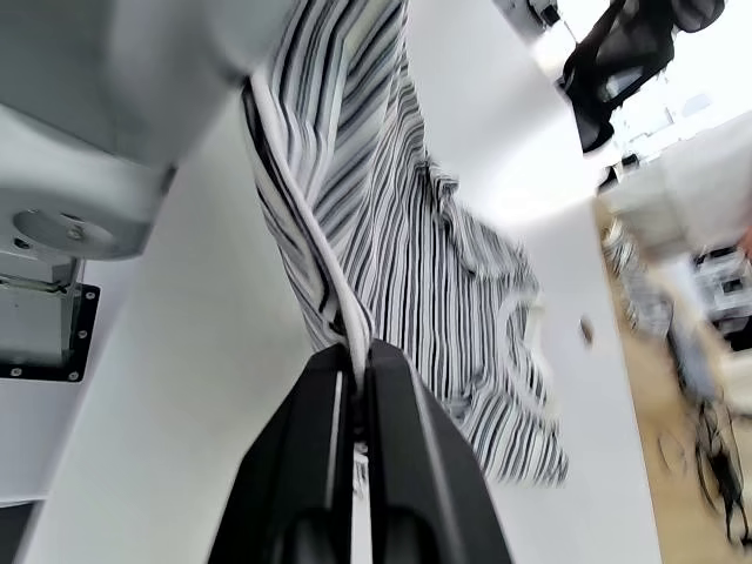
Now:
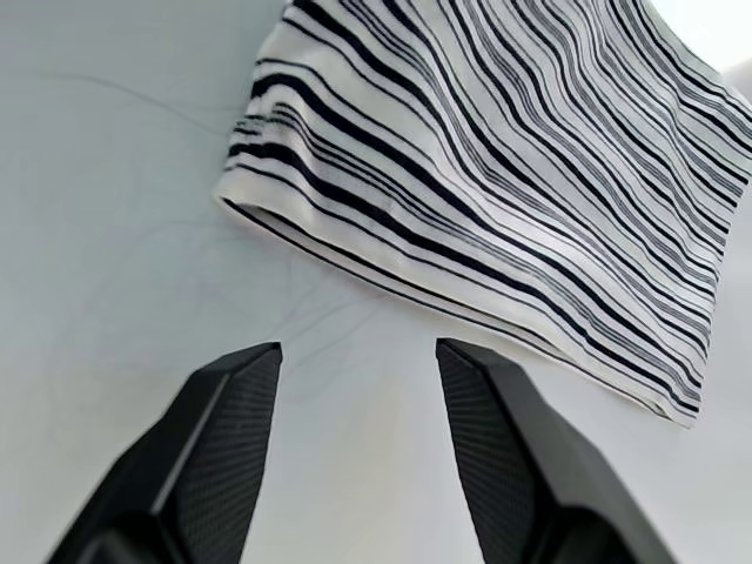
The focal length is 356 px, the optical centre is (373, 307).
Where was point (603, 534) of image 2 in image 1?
on the gripper
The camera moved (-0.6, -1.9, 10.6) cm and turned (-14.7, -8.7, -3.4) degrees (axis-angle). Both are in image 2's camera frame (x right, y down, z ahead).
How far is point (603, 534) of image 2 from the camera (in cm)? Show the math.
Same point in image 1: it moves with the camera, so can't triangulate
Depth ≈ 4.8 cm
